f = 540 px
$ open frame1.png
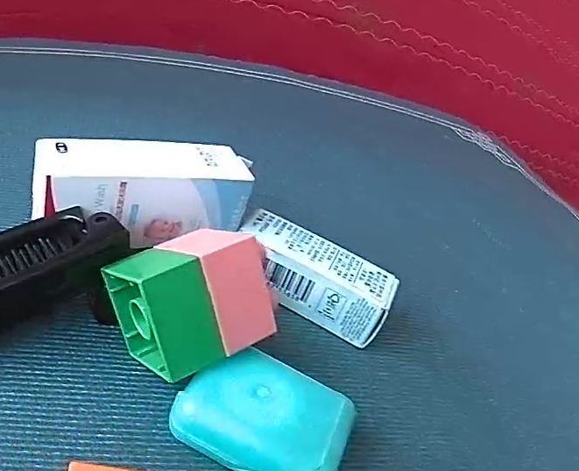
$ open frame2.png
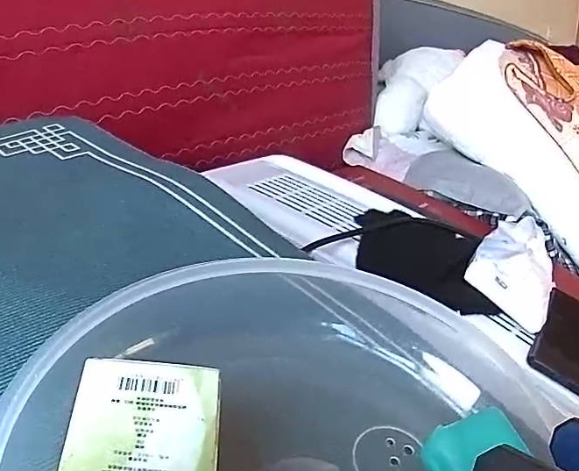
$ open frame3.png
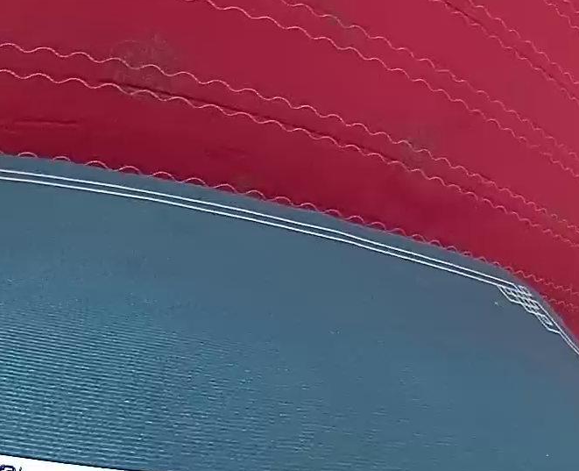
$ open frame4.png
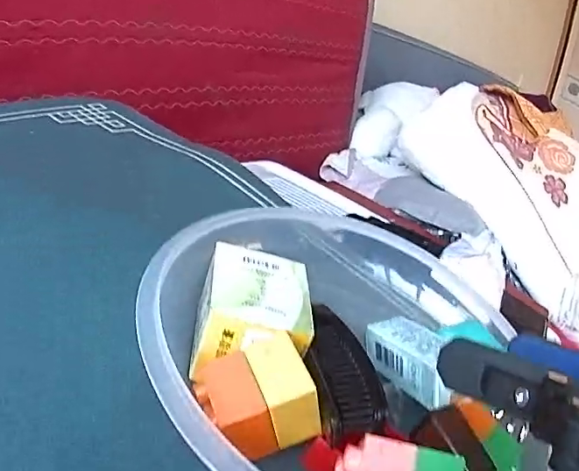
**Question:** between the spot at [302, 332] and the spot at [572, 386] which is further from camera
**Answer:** the spot at [302, 332]

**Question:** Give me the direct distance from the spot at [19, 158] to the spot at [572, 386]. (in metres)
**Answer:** 0.403 m

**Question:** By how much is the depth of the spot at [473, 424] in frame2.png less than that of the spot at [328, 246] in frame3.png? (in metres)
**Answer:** 0.263 m

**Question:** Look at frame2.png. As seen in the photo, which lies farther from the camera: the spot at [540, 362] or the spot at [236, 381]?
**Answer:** the spot at [540, 362]

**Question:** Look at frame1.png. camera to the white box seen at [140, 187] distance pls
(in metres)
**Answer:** 0.174 m

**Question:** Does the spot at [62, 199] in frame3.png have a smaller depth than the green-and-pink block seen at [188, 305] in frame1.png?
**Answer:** no

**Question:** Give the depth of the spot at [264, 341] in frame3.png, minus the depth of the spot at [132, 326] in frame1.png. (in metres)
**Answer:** 0.122 m

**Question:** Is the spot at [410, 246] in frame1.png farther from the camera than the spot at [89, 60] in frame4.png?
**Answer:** no

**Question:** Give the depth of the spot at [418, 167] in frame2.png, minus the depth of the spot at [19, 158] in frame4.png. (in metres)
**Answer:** 0.648 m

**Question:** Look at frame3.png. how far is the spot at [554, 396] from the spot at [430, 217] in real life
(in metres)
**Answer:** 0.302 m

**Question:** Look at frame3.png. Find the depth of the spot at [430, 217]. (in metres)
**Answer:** 0.653 m

